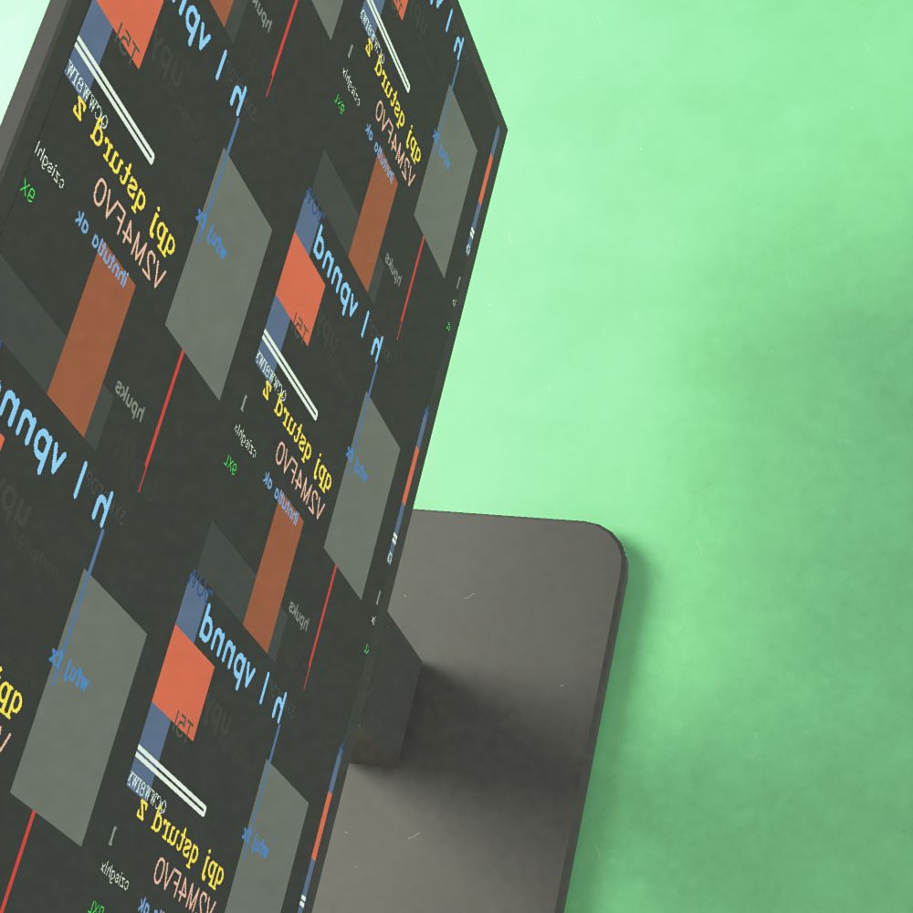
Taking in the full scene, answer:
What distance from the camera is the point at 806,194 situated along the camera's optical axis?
102.7cm

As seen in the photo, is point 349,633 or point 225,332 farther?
point 349,633

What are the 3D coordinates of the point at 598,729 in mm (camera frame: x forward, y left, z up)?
(905, -66, -126)

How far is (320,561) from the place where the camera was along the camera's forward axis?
0.790 metres

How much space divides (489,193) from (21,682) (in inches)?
17.85

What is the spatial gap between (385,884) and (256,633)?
20.3 cm

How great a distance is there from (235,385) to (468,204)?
0.261 metres

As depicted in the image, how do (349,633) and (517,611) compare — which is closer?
(349,633)

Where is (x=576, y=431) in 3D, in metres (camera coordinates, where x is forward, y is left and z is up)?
(0.992, -0.061, 0.013)

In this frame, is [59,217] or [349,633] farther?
[349,633]

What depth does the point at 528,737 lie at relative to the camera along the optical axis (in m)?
0.904

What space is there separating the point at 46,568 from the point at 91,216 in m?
0.110

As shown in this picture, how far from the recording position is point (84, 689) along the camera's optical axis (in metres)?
0.618

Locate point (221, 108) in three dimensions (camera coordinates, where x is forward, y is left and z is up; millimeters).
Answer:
(684, 83, 122)

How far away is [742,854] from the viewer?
0.860m

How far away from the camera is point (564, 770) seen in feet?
2.925

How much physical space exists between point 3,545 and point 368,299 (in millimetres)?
285

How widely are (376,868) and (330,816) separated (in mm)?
85

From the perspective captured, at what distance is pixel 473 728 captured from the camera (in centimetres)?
91.4

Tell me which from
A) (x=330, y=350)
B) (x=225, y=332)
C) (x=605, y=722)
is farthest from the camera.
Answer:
(x=605, y=722)

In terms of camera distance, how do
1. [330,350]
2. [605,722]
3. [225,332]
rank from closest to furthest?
[225,332], [330,350], [605,722]

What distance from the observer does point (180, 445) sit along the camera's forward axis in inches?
26.37

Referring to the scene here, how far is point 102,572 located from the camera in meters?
0.625
